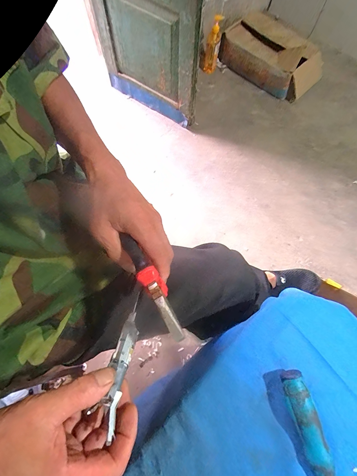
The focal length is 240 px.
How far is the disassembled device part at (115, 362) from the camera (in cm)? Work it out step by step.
Edge pixels: (139, 289), (106, 433)
Physical size ~ 15.4 cm
Size in pixels = sqrt((139 - 106)**2 + (433 - 289)**2) = 148 px
Distance = focal length * physical size / size in pixels = 240 * 15.4 / 148 = 25.0 cm
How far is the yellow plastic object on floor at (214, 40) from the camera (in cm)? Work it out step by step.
Edge pixels: (217, 14), (208, 73)
Physical size ~ 34.6 cm
Size in pixels = sqrt((217 - 208)**2 + (73 - 14)**2) = 60 px
Distance = focal length * physical size / size in pixels = 240 * 34.6 / 60 = 138.4 cm
